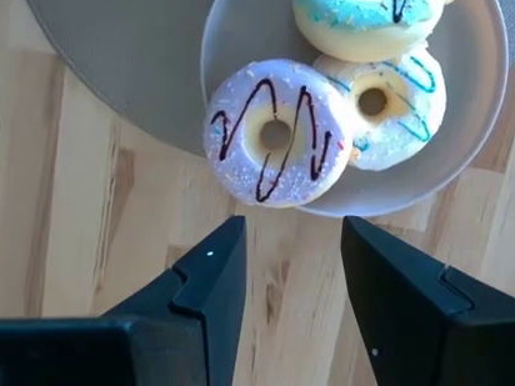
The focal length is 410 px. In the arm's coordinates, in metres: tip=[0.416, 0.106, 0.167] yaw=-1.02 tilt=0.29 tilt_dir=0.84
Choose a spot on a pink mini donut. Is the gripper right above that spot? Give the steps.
Pink mini donut: pixel (278, 134)
Going straight down, the gripper lands at: (297, 181)
Error right in the image ≈ -0.011 m
Error up in the image ≈ 0.026 m
Image right, in the arm's axes = (cos(yaw), sin(yaw)) = (cos(-1.02), sin(-1.02)) = (0.523, -0.852)
Image up, in the arm's axes = (-sin(yaw), cos(yaw)) = (0.852, 0.523)
Move = error right × image right + error up × image up = -0.011 × (0.523, -0.852) + 0.026 × (0.852, 0.523) = (0.016, 0.023) m
Goal = tip + move = (0.416, 0.106) + (0.016, 0.023) = (0.432, 0.129) m
Length of the move = √(0.016² + 0.023²) = 0.028 m
Lined up (within 0.02 m)? 0.028 ≥ 0.02, so no
